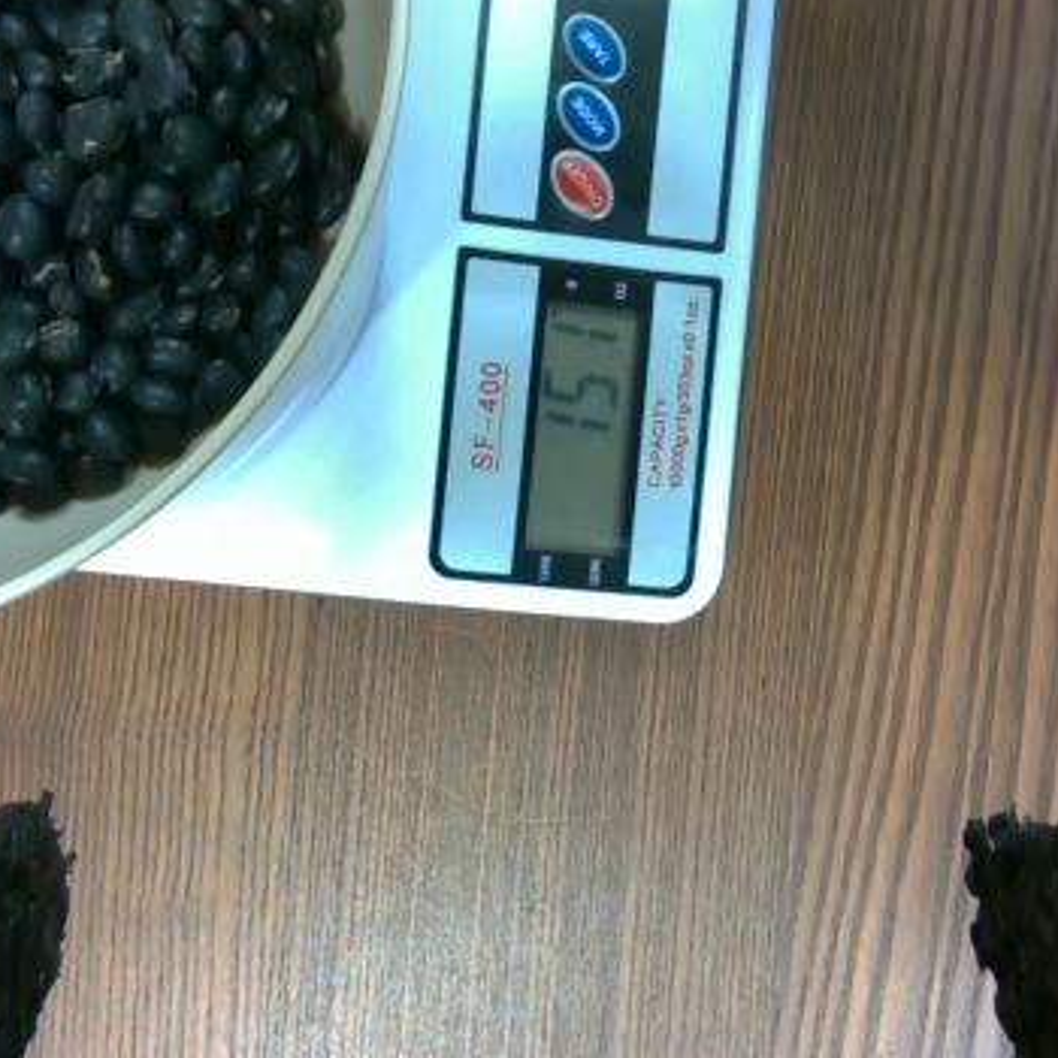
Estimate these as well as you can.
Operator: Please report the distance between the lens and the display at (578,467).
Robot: 8.0 in.
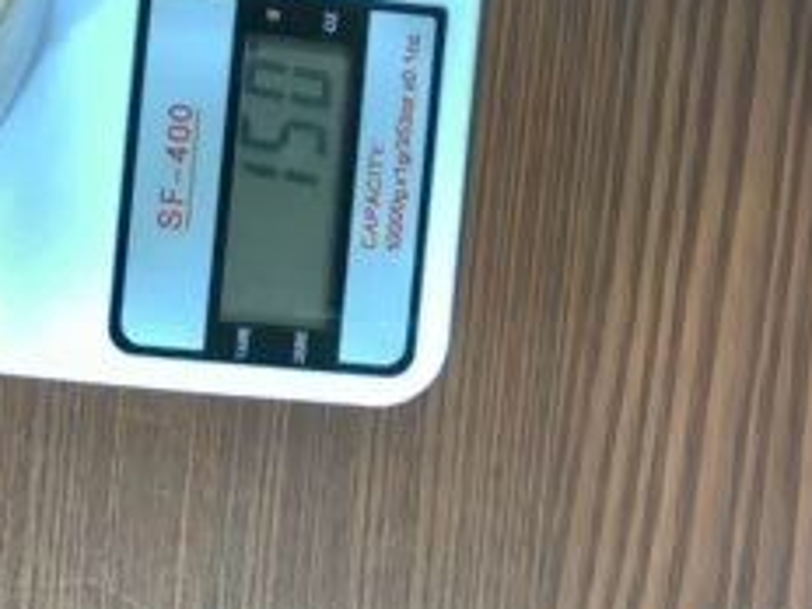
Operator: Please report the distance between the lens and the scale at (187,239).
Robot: 8.0 in.
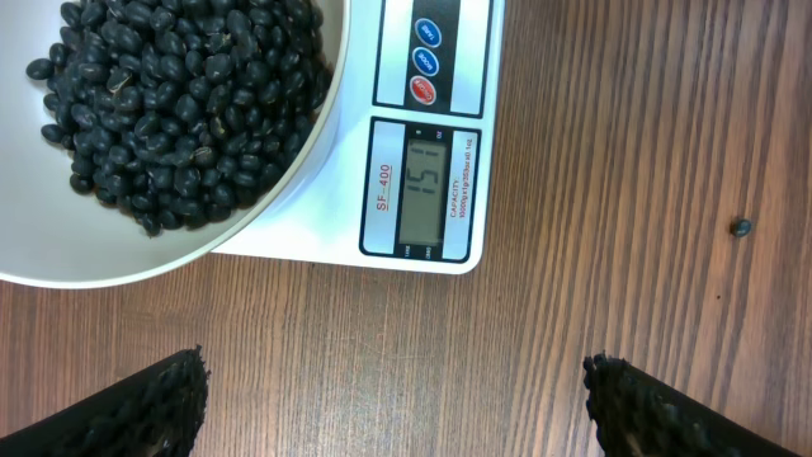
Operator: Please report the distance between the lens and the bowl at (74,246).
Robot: 5.9 in.
